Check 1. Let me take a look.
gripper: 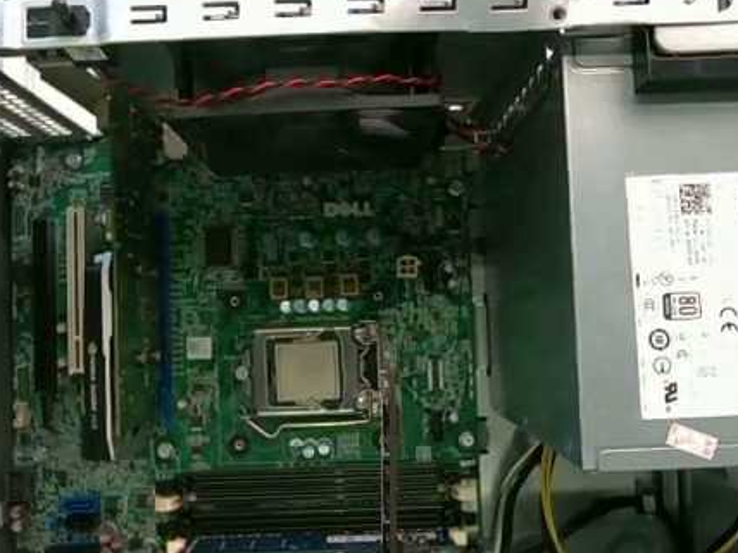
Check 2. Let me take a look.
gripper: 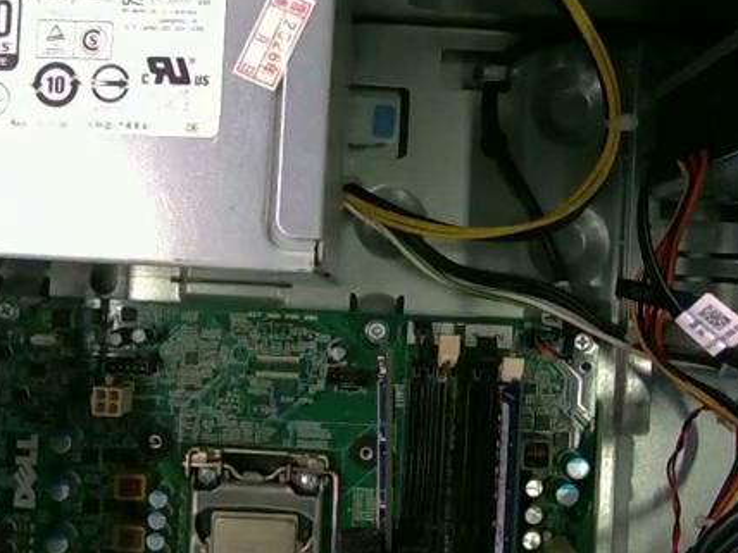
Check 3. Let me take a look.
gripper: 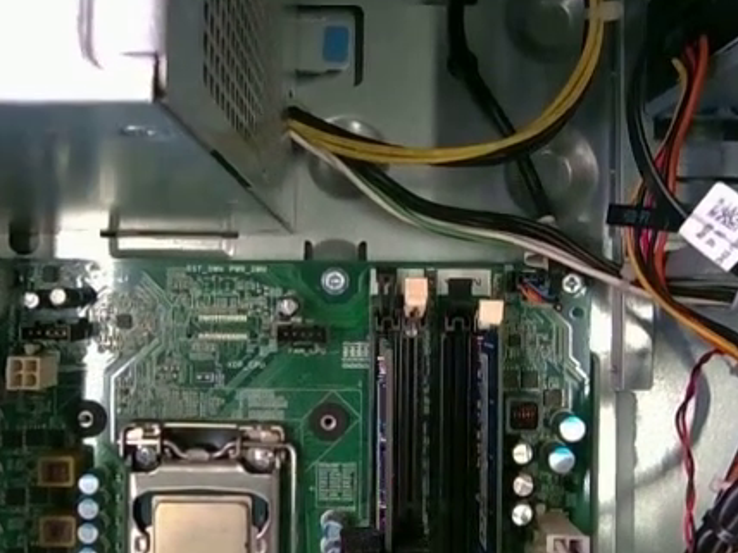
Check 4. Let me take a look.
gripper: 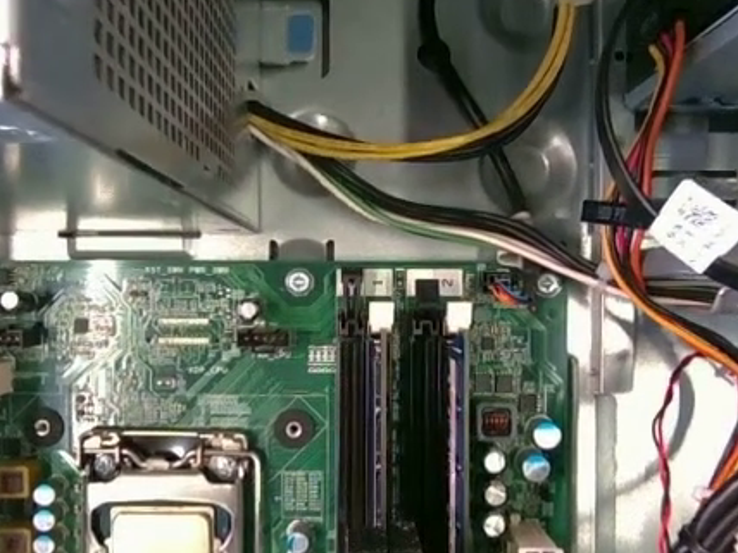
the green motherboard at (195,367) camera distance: 19.9 centimetres
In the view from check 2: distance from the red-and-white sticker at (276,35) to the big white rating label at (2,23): 4.1 centimetres
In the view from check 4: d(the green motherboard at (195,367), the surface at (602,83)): 13.2 centimetres
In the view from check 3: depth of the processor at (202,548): 20.0 centimetres
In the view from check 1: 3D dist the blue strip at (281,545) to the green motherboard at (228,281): 13.5 centimetres
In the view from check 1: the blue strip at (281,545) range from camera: 33.2 centimetres
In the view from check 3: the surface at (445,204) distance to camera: 21.6 centimetres
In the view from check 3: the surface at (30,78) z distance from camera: 6.8 centimetres
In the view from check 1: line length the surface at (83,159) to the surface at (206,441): 16.4 centimetres
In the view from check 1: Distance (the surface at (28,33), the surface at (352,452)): 24.1 centimetres
